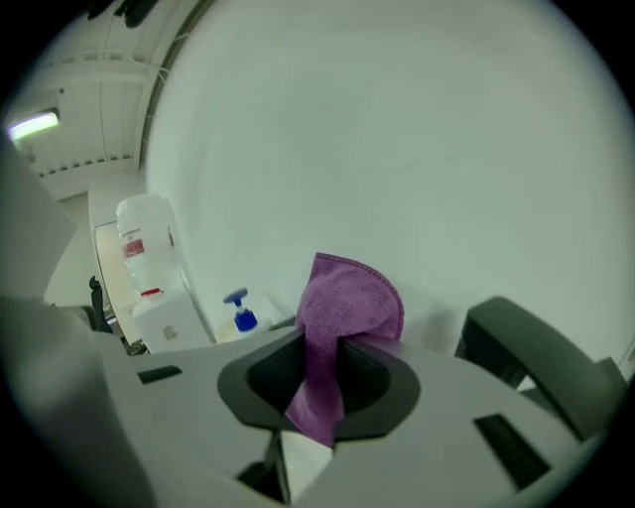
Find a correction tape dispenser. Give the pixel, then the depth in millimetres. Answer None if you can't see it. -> None
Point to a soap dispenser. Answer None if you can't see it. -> <240, 315>
